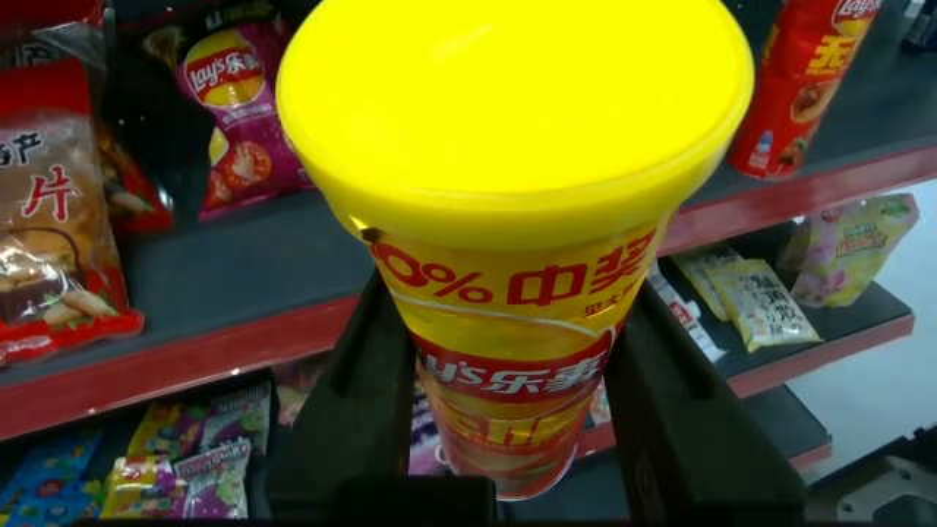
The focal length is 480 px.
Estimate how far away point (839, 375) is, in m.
1.324
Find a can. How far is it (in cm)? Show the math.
Location: (822, 27)
Edge pixels: (762, 62), (833, 97)
Size in pixels = √((833 − 762)² + (97 − 62)²) = 79 px
Actual size ≈ 6.9 cm
Depth = focal length × actual size / size in pixels = 480 × 6.9 / 79 = 41.9 cm
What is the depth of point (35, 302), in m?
0.352
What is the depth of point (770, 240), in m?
0.969
